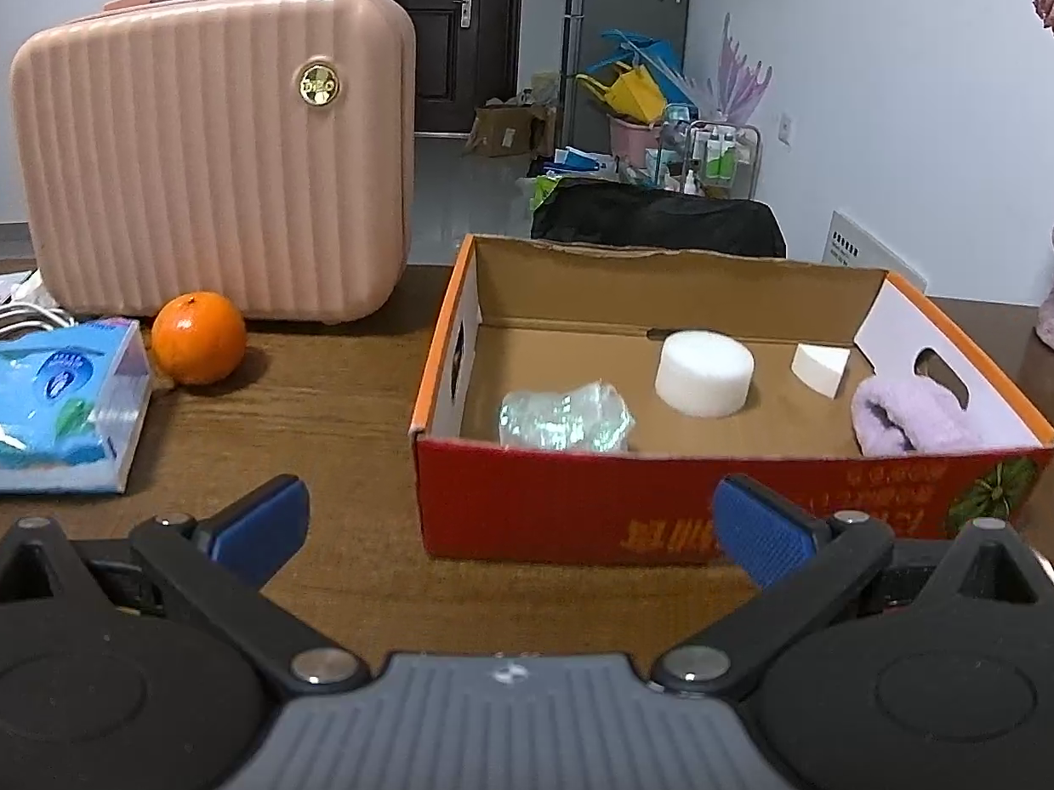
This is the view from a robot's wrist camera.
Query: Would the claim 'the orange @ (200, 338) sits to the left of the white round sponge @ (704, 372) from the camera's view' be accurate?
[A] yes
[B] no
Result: [A]
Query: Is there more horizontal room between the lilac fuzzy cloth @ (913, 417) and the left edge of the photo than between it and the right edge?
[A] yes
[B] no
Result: [A]
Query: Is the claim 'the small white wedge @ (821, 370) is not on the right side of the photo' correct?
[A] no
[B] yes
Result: [A]
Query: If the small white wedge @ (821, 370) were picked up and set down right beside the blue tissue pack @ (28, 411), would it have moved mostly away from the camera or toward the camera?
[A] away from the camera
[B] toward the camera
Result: [B]
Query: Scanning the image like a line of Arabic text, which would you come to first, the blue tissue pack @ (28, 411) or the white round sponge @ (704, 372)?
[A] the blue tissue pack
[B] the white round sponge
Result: [B]
